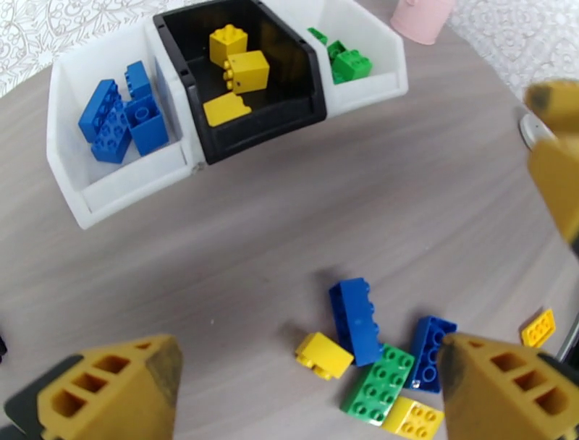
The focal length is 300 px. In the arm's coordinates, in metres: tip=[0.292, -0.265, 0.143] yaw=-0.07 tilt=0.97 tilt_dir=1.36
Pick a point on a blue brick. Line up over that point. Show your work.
Blue brick: pixel (105, 95)
Where the gripper would land: (270, 355)
Gap right in the image ≈ -0.187 m
Gap up in the image ≈ 0.214 m
Image right, in the arm's axes = (cos(yaw), sin(yaw)) = (cos(-0.07), sin(-0.07)) = (0.998, -0.070)
Image up, in the arm's axes = (-sin(yaw), cos(yaw)) = (0.070, 0.998)
Move = gap right × image right + gap up × image up = -0.187 × (0.998, -0.070) + 0.214 × (0.070, 0.998) = (-0.172, 0.227) m
New position = tip + move = (0.292, -0.265) + (-0.172, 0.227) = (0.120, -0.038) m
Length of the move = √((-0.172)² + 0.227²) = 0.285 m
Lined up before moving (within 0.02 m)? 0.285 ≥ 0.02, so no
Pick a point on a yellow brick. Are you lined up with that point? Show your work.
Yellow brick: pixel (318, 353)
Where the gripper would land: (270, 355)
Gap right in the image ≈ 0.029 m
Gap up in the image ≈ 0.002 m
Image right, in the arm's axes = (cos(yaw), sin(yaw)) = (cos(-0.07), sin(-0.07)) = (0.998, -0.070)
Image up, in the arm's axes = (-sin(yaw), cos(yaw)) = (0.070, 0.998)
Move = gap right × image right + gap up × image up = 0.029 × (0.998, -0.070) + 0.002 × (0.070, 0.998) = (0.029, 0.000) m
New position = tip + move = (0.292, -0.265) + (0.029, 0.000) = (0.321, -0.265) m
Length of the move = √(0.029² + 0.000²) = 0.029 m
Lined up (within 0.02 m)? 0.029 ≥ 0.02, so no
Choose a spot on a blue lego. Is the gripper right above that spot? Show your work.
Blue lego: pixel (352, 307)
Where the gripper would land: (270, 355)
Gap right in the image ≈ 0.054 m
Gap up in the image ≈ 0.035 m
Image right, in the arm's axes = (cos(yaw), sin(yaw)) = (cos(-0.07), sin(-0.07)) = (0.998, -0.070)
Image up, in the arm's axes = (-sin(yaw), cos(yaw)) = (0.070, 0.998)
Move = gap right × image right + gap up × image up = 0.054 × (0.998, -0.070) + 0.035 × (0.070, 0.998) = (0.056, 0.031) m
New position = tip + move = (0.292, -0.265) + (0.056, 0.031) = (0.348, -0.234) m
Length of the move = √(0.056² + 0.031²) = 0.064 m
Lined up (within 0.02 m)? 0.064 ≥ 0.02, so no
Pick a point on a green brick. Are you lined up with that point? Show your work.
Green brick: pixel (375, 393)
Where the gripper would land: (270, 355)
Gap right in the image ≈ 0.074 m
Gap up in the image ≈ -0.032 m
Image right, in the arm's axes = (cos(yaw), sin(yaw)) = (cos(-0.07), sin(-0.07)) = (0.998, -0.070)
Image up, in the arm's axes = (-sin(yaw), cos(yaw)) = (0.070, 0.998)
Move = gap right × image right + gap up × image up = 0.074 × (0.998, -0.070) + (-0.032) × (0.070, 0.998) = (0.072, -0.037) m
New position = tip + move = (0.292, -0.265) + (0.072, -0.037) = (0.364, -0.302) m
Length of the move = √(0.072² + (-0.037)²) = 0.081 m
Lined up (within 0.02 m)? 0.081 ≥ 0.02, so no
